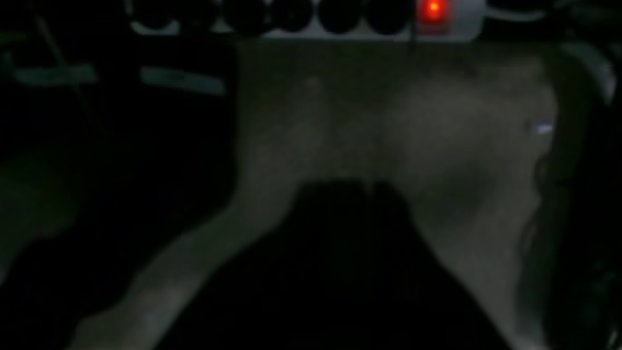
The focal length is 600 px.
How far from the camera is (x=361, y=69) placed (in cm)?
63.3

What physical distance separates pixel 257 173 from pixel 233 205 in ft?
0.18

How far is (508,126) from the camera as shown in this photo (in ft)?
2.03

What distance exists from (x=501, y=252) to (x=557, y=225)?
0.07m

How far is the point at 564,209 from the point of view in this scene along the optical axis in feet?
2.08

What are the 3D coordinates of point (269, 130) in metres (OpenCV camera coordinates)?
(-0.045, -0.047, 0.678)

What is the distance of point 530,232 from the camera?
65.3 centimetres

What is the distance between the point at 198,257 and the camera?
761 millimetres

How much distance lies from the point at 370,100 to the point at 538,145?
0.593 feet

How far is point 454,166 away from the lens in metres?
0.65

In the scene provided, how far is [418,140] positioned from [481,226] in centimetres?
12.2

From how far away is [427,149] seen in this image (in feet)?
2.12

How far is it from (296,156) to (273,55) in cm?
11.1

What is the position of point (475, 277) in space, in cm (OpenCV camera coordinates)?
(19.5, 12.1, 68.6)

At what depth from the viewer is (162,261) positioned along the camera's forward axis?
0.78 meters

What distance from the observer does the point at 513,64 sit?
1.966ft

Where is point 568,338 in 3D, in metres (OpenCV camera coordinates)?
(0.282, 0.178, 0.621)
